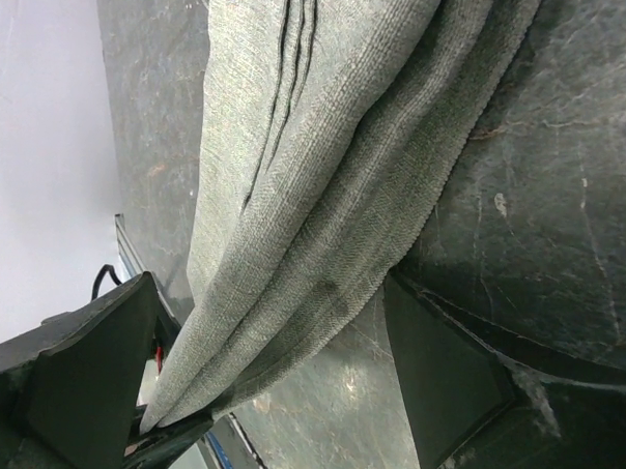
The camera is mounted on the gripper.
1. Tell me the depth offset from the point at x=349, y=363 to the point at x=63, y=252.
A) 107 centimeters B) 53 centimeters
B
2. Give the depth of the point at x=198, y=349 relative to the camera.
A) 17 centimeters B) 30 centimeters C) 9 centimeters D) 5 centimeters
A
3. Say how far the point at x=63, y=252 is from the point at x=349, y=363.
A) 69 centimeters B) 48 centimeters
A
